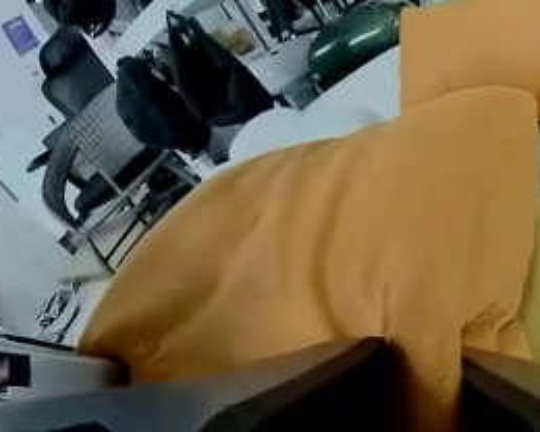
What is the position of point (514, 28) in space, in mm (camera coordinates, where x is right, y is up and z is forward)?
(237, 201, 223)

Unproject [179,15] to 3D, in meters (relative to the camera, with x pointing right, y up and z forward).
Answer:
(-0.187, 0.350, 0.540)

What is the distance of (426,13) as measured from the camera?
33.3cm

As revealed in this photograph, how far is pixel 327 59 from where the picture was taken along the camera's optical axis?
0.666 meters

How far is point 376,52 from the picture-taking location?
0.585 metres

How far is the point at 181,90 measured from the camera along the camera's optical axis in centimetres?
58.6

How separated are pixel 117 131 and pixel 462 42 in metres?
1.128

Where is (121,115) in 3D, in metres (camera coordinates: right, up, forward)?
(-0.324, 0.201, 0.680)

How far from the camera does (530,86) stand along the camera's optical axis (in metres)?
0.223

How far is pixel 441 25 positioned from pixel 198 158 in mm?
649

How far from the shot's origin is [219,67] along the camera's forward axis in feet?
1.789

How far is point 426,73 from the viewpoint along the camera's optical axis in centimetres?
33.2

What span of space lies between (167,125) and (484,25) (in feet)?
2.001

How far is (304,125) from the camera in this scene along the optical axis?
0.512m

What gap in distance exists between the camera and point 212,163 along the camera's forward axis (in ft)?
2.745

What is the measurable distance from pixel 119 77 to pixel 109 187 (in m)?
0.644
